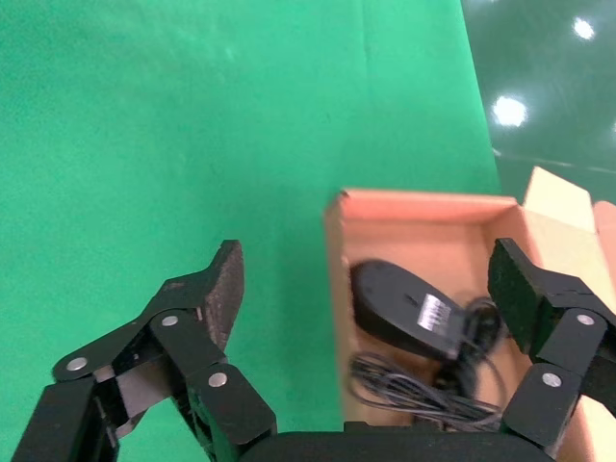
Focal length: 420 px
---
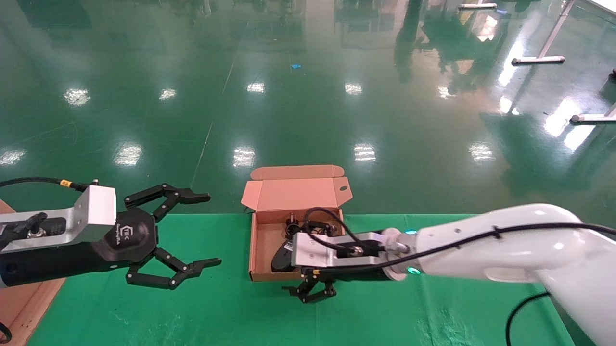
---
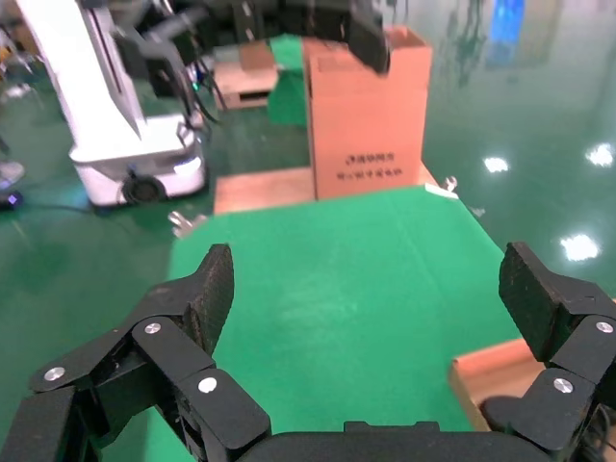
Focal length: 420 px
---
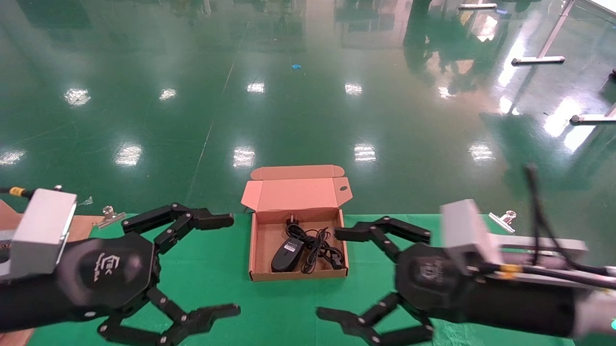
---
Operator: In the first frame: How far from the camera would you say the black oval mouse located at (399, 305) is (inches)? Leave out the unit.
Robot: 12
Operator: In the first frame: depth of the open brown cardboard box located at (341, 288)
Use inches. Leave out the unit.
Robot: 13
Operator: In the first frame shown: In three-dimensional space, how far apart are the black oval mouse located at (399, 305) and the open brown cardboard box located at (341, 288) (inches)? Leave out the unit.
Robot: 2
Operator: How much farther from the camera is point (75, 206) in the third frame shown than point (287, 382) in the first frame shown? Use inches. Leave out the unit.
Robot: 78
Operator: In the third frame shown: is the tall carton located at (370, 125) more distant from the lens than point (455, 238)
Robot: yes
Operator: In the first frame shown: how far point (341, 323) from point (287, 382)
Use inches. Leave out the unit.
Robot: 2
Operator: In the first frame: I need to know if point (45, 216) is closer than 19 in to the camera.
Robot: yes
